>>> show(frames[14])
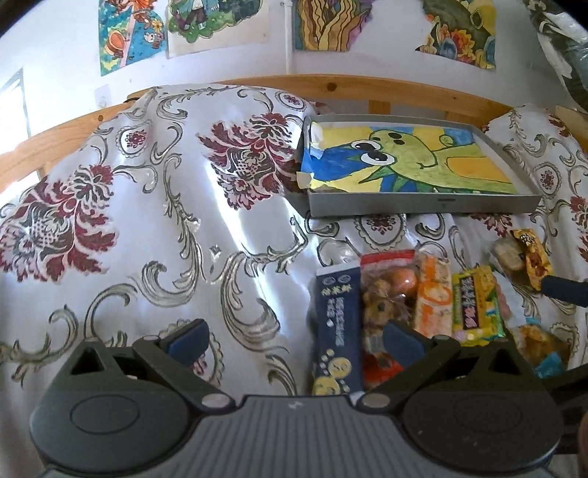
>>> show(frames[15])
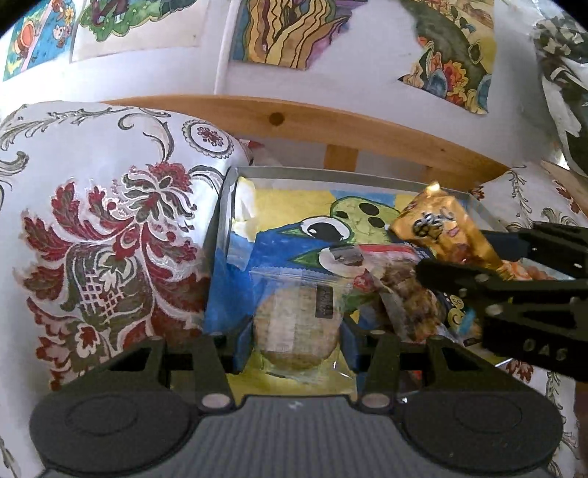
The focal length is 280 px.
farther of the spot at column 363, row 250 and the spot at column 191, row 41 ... The spot at column 191, row 41
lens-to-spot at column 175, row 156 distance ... 0.21 meters
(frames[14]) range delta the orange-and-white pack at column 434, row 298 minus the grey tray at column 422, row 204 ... -0.08 meters
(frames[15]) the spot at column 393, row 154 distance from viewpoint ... 0.40 meters
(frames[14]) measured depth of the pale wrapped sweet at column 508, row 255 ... 0.26 meters
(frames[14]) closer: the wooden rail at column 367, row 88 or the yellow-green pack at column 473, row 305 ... The yellow-green pack
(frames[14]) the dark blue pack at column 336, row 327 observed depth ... 0.21 meters
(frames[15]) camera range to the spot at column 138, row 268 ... 0.15 meters
